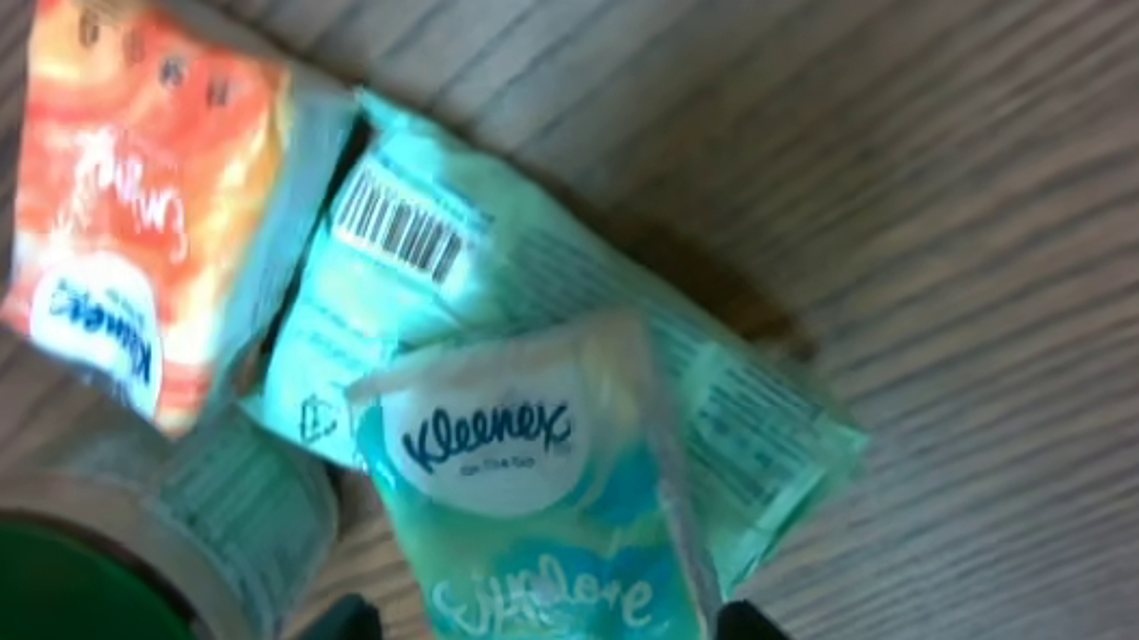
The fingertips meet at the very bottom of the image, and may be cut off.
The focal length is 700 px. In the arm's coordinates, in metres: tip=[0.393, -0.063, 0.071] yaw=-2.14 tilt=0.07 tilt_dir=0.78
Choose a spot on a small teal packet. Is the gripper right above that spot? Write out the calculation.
Small teal packet: pixel (515, 431)
Going straight down, the gripper lands at: (573, 538)
Gap right in the picture ≈ -0.010 m
Gap up in the picture ≈ 0.017 m
Picture right, in the arm's axes = (cos(yaw), sin(yaw)) = (cos(-2.14), sin(-2.14)) = (-0.539, -0.842)
Picture up, in the arm's axes = (-sin(yaw), cos(yaw)) = (0.842, -0.539)
Move = gap right × picture right + gap up × picture up = -0.010 × (-0.539, -0.842) + 0.017 × (0.842, -0.539) = (0.020, -0.001) m
New position = tip + move = (0.393, -0.063) + (0.020, -0.001) = (0.413, -0.064) m
Distance to move = √(0.020² + (-0.001)²) = 0.02002 m
Lined up (within 0.02 m)? 0.02002 ≥ 0.02, so no
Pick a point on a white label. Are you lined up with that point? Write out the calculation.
White label: pixel (91, 325)
Going straight down, the gripper lands at: (573, 538)
Gap right in the picture ≈ -0.098 m
Gap up in the picture ≈ 0.024 m
Picture right, in the arm's axes = (cos(yaw), sin(yaw)) = (cos(-2.14), sin(-2.14)) = (-0.539, -0.842)
Picture up, in the arm's axes = (-sin(yaw), cos(yaw)) = (0.842, -0.539)
Move = gap right × picture right + gap up × picture up = -0.098 × (-0.539, -0.842) + 0.024 × (0.842, -0.539) = (0.073, 0.070) m
New position = tip + move = (0.393, -0.063) + (0.073, 0.070) = (0.466, 0.007) m
Distance to move = √(0.073² + 0.070²) = 0.101 m
Lined up (within 0.02 m)? 0.101 ≥ 0.02, so no
